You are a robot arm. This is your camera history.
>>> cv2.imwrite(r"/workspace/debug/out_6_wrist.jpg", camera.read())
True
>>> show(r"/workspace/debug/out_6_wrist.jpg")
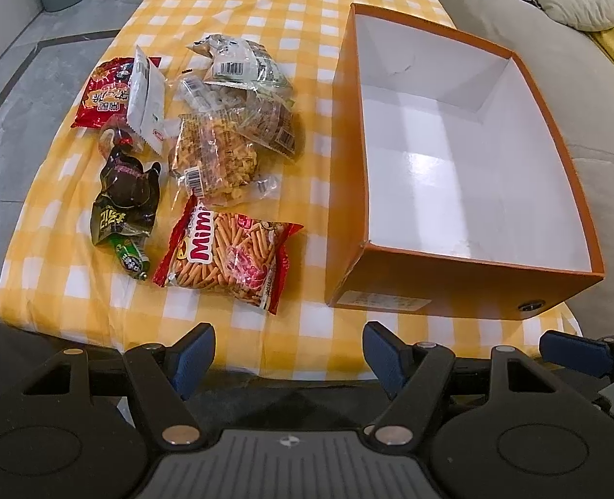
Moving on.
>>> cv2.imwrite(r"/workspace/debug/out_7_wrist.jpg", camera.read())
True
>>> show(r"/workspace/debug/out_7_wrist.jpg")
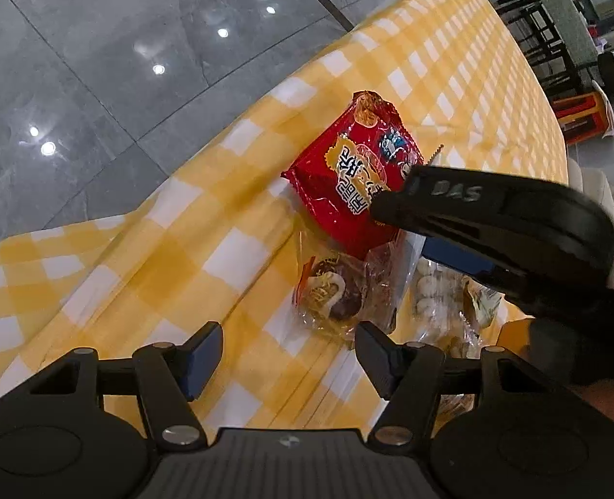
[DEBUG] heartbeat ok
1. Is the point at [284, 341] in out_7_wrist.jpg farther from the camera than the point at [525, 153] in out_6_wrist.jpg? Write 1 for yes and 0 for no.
0
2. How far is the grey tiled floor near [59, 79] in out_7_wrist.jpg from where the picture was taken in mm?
467 millimetres
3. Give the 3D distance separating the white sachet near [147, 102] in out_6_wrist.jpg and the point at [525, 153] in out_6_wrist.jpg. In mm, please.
407 millimetres
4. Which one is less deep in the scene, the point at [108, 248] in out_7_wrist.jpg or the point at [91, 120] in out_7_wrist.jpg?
the point at [108, 248] in out_7_wrist.jpg
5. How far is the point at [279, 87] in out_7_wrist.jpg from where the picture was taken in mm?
235 millimetres
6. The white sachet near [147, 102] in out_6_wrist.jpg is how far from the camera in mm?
322 millimetres
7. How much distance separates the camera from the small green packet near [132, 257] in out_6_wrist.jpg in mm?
269 millimetres
